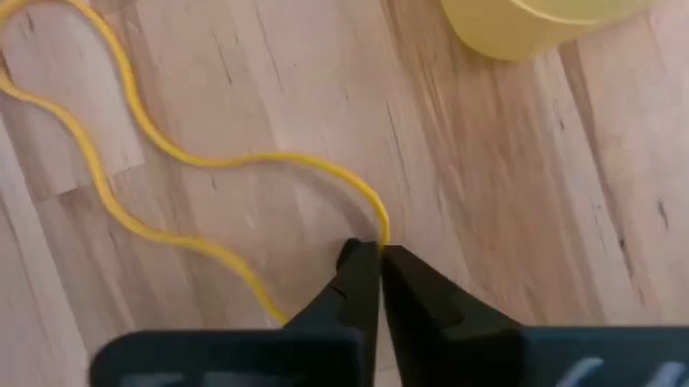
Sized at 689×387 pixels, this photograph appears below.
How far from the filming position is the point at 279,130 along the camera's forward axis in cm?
9.0

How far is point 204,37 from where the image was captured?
0.09 metres

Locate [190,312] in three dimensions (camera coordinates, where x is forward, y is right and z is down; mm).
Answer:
(98, -46, 33)

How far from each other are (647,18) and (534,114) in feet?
0.11

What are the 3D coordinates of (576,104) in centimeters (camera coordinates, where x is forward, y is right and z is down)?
(8.5, 5.5, -2.2)

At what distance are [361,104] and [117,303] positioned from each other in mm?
89

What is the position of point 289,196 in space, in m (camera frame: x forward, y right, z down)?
(0.092, -0.017, 0.000)

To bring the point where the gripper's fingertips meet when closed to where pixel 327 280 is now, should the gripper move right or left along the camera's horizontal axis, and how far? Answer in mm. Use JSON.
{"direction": "left", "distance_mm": 17}

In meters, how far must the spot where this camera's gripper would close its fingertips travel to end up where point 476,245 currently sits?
0.03

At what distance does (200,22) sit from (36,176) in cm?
6.3

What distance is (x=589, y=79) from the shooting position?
84mm

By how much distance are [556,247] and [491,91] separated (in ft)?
0.14

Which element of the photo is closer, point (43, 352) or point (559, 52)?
point (559, 52)

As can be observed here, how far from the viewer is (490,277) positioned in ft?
0.30

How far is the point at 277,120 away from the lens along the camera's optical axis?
90 millimetres

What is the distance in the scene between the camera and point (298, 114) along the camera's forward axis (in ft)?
0.29

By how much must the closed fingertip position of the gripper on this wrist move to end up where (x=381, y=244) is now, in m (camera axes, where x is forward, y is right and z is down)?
(-0.017, -0.003, -0.006)

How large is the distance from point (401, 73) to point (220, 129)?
0.159 feet

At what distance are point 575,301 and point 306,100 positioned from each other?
8.8 centimetres

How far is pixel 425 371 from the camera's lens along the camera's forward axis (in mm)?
66

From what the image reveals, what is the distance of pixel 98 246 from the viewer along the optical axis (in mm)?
97

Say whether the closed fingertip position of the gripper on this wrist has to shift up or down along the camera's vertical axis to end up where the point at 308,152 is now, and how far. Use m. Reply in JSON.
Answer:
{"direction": "up", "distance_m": 0.030}

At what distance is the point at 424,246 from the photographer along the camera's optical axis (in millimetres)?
92
